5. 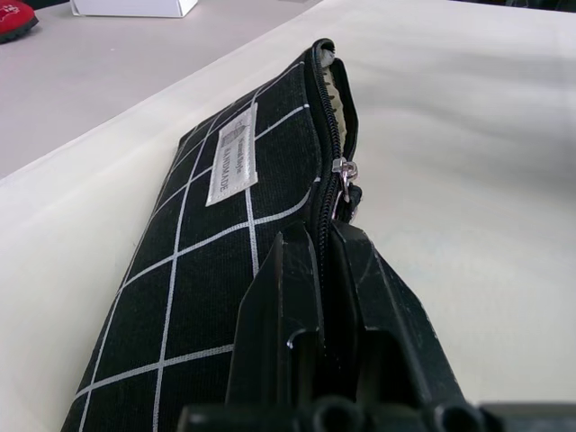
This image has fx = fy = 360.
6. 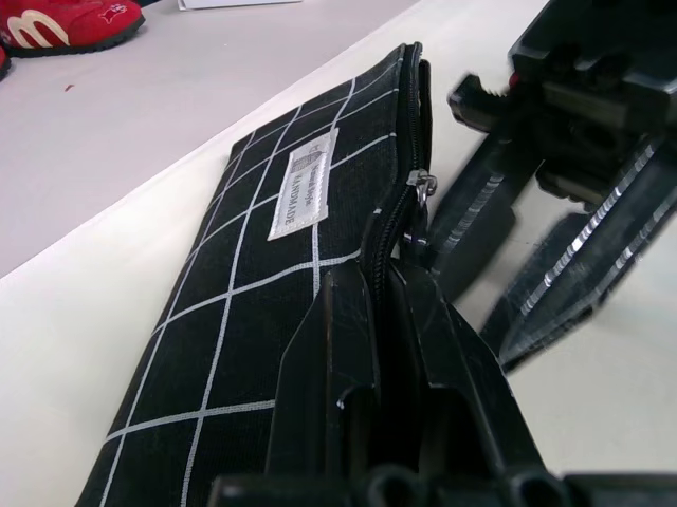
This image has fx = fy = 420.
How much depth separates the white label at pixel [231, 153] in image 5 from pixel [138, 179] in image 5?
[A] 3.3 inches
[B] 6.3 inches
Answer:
A
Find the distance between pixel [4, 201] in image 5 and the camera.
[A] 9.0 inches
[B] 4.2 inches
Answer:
A
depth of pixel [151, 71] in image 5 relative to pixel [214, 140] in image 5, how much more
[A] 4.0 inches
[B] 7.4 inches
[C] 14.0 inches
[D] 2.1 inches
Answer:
B
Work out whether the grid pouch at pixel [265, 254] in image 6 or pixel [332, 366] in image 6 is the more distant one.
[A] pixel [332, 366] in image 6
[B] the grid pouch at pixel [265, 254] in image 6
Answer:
B
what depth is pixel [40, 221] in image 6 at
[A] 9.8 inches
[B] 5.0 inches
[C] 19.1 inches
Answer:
A
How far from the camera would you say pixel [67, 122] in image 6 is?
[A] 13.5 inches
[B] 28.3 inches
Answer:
A
